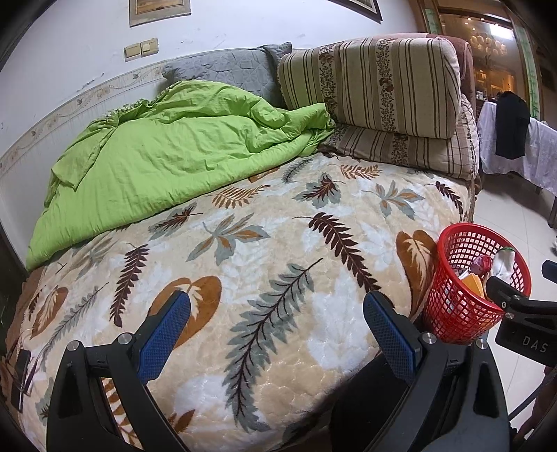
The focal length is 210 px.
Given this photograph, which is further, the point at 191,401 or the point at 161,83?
the point at 161,83

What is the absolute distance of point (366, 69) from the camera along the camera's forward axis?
1.696 ft

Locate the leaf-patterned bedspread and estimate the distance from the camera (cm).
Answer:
(265, 243), 36.3 cm

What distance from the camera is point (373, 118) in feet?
2.030

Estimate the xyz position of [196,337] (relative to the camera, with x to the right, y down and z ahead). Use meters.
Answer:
(-0.095, 0.125, 0.217)

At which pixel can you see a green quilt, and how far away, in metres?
(167, 156), 0.604 metres

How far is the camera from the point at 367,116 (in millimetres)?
638

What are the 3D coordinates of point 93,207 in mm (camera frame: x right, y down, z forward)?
(-548, -71, 461)

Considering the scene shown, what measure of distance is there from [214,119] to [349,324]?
809 mm

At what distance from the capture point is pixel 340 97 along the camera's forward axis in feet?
2.235

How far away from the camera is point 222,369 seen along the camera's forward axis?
185 millimetres

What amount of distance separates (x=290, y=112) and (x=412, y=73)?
1.502 feet

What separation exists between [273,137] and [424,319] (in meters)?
0.718

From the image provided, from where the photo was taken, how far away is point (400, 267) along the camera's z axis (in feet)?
0.884

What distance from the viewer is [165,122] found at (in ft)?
2.284

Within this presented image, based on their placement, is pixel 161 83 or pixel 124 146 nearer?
pixel 124 146

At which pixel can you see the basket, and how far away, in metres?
(453, 313), 0.227 metres

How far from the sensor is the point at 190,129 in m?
0.671

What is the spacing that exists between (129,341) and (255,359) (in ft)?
0.542

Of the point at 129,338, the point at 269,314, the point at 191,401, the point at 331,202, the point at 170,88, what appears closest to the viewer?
the point at 129,338
